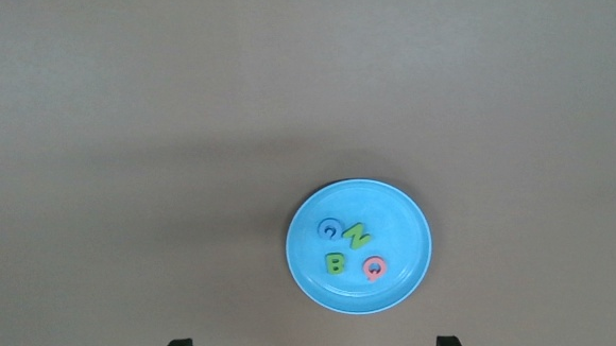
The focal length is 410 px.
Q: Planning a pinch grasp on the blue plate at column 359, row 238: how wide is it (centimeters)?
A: roughly 20 cm
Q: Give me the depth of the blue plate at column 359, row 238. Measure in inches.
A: Roughly 22 in.
